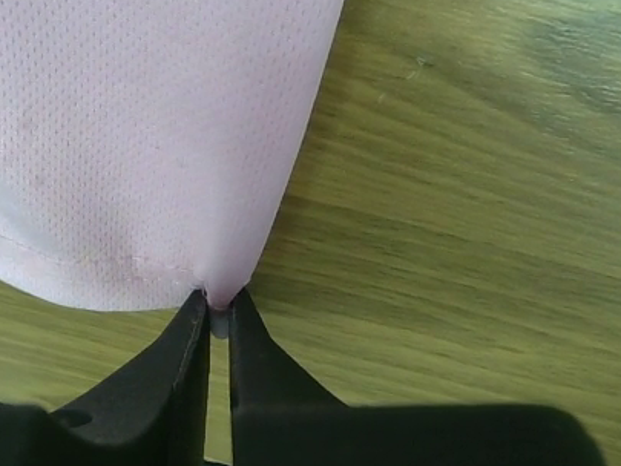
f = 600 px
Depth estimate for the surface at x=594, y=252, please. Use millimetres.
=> Roughly 125 millimetres.
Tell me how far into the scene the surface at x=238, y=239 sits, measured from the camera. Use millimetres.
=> I'd estimate 126 millimetres.
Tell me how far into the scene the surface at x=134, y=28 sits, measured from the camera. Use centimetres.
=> About 9.2 centimetres.
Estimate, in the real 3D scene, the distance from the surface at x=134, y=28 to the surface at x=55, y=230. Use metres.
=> I get 0.052 metres.
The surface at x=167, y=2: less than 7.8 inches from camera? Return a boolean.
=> true
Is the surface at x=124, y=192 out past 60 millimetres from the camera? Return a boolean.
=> true
